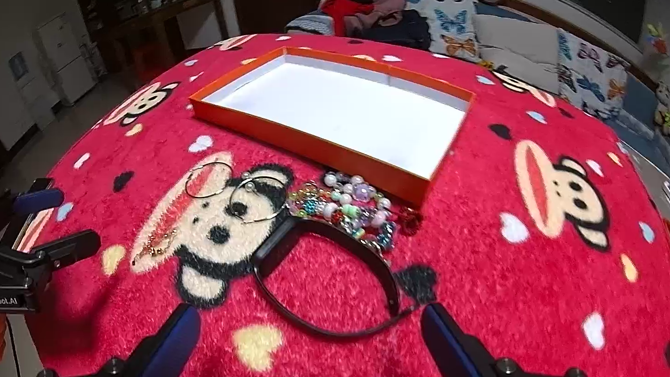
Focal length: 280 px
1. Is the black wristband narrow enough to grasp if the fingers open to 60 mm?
no
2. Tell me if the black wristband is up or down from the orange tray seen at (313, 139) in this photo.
down
